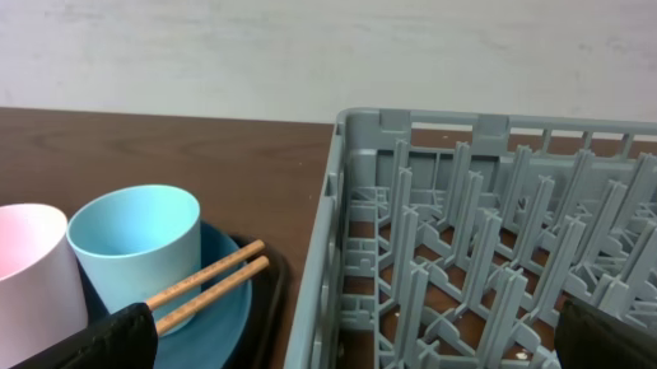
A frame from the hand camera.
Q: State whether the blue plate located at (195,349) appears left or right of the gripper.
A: Left
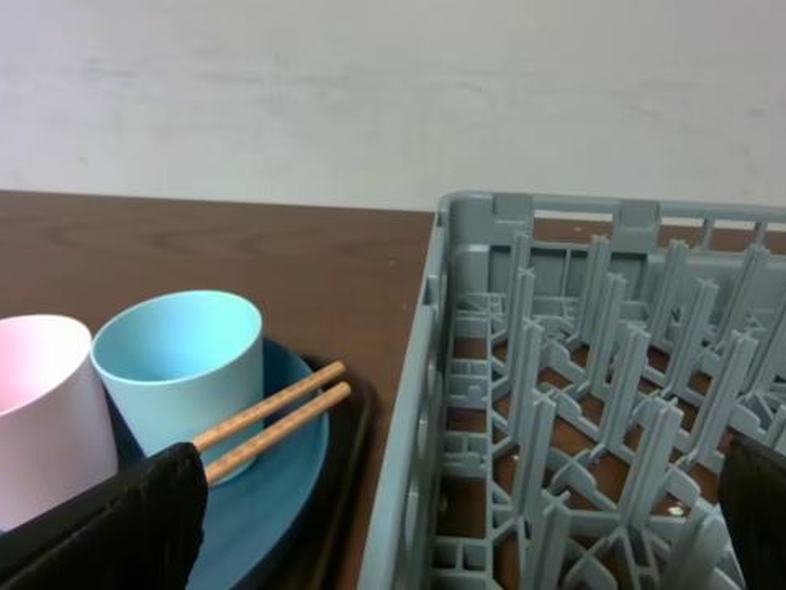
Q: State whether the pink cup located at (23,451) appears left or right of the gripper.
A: Left
